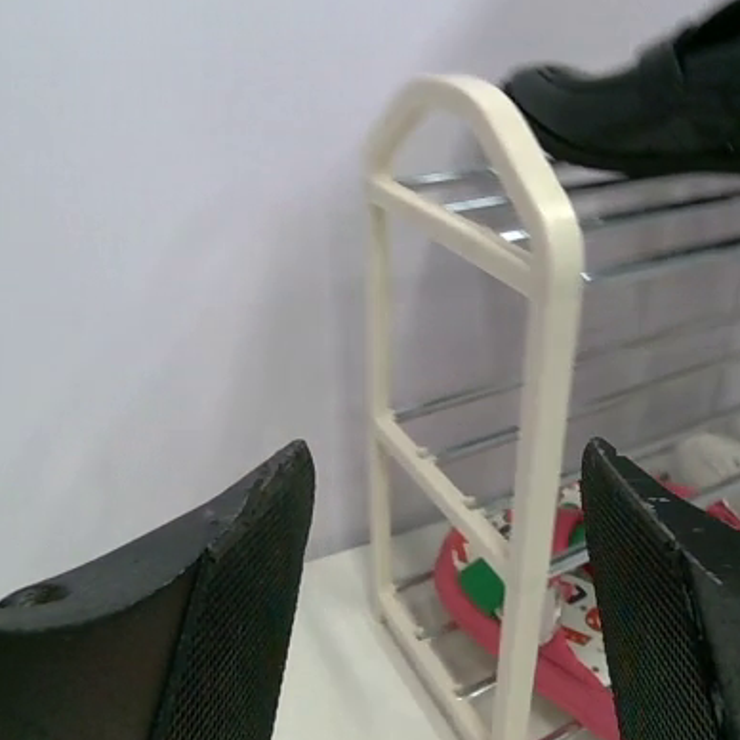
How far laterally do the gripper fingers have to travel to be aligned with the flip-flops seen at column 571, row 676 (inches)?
Right by 3.2in

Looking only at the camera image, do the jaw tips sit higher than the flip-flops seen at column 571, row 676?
Yes

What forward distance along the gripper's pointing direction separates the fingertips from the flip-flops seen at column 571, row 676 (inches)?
2.5in

